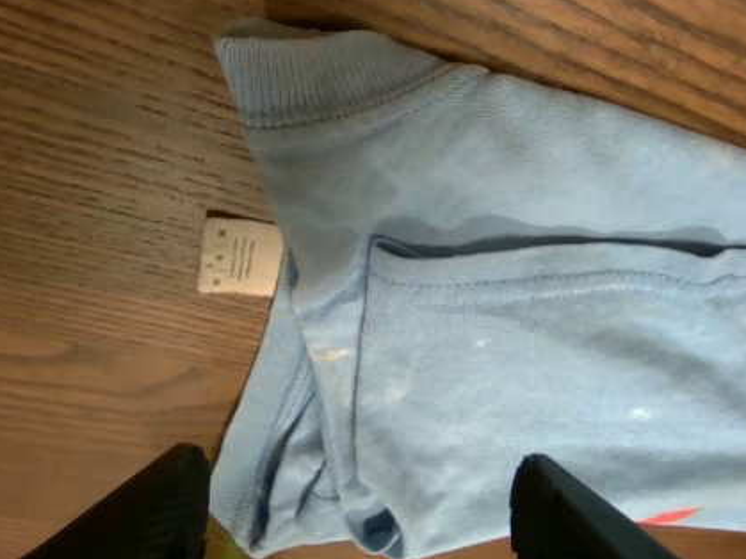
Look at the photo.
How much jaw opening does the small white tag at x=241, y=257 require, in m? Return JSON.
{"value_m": 0.023}

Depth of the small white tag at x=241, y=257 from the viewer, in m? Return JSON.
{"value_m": 0.168}

